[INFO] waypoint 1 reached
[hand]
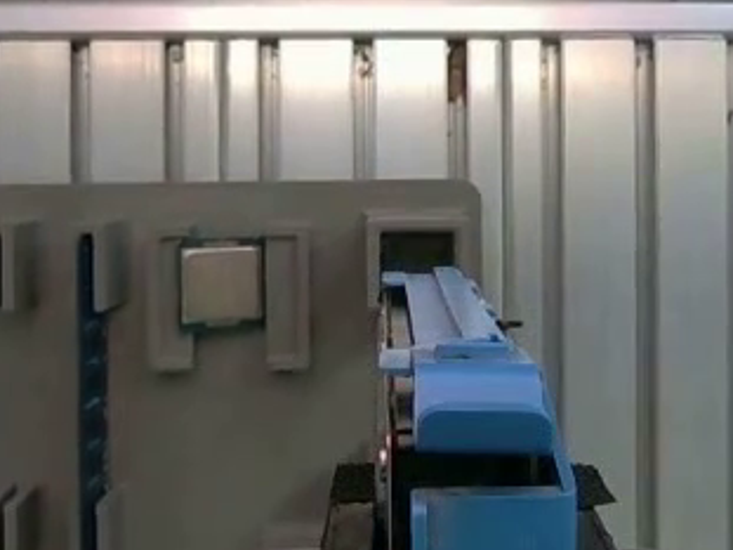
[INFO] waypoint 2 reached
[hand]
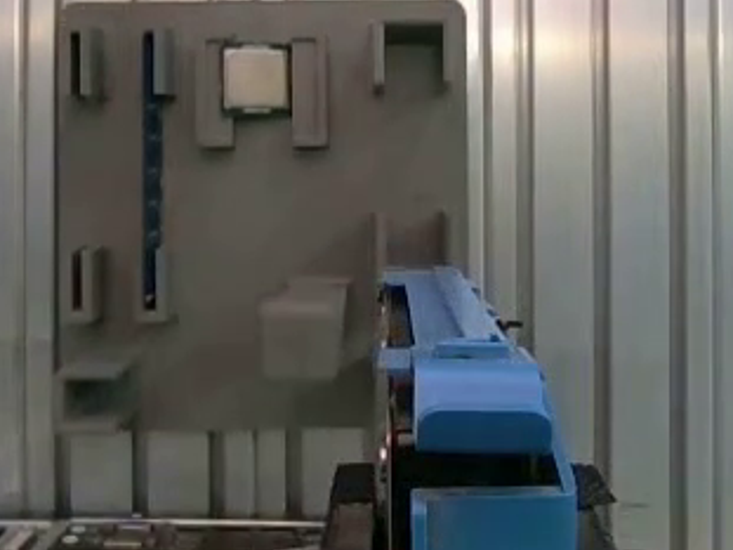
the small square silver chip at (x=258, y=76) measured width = 3.3 cm
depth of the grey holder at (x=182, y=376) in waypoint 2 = 47.4 cm
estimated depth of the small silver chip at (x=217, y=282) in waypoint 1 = 37.7 cm
